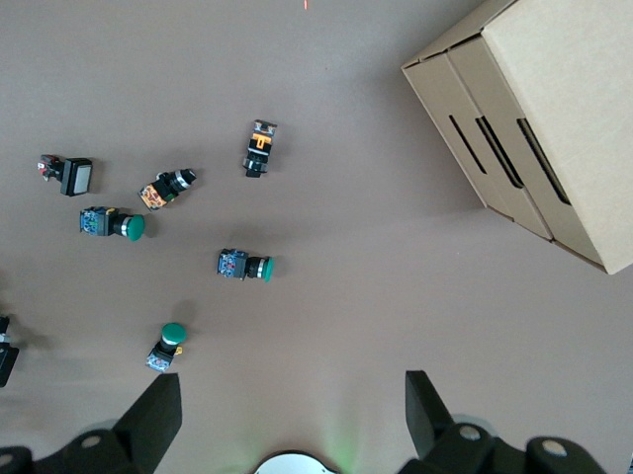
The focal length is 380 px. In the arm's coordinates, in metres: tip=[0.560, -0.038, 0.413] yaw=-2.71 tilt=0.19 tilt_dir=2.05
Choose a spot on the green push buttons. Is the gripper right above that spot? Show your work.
Green push buttons: pixel (243, 266)
Where the gripper would land: (305, 192)
Error right in the image ≈ -0.093 m
Error up in the image ≈ -0.102 m
Image right, in the arm's axes = (cos(yaw), sin(yaw)) = (cos(-2.71), sin(-2.71)) = (-0.908, -0.418)
Image up, in the arm's axes = (-sin(yaw), cos(yaw)) = (0.418, -0.908)
Move = error right * image right + error up * image up = -0.093 * (-0.908, -0.418) + (-0.102) * (0.418, -0.908) = (0.042, 0.131) m
Goal = tip + move = (0.560, -0.038) + (0.042, 0.131) = (0.602, 0.093) m
Length of the move = sqrt(0.042^2 + 0.131^2) = 0.138 m
Lined up (within 0.02 m)? 0.138 >= 0.02, so no
